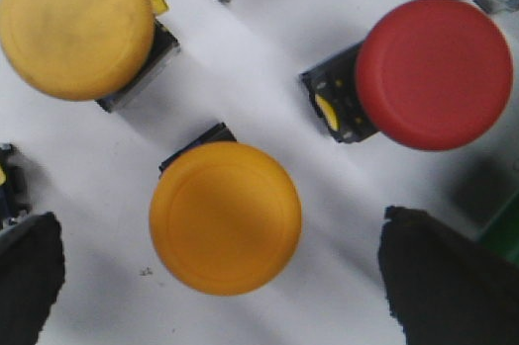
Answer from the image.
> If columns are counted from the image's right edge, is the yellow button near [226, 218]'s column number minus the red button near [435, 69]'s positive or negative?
Positive
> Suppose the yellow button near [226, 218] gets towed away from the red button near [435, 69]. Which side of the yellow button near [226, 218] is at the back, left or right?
Right
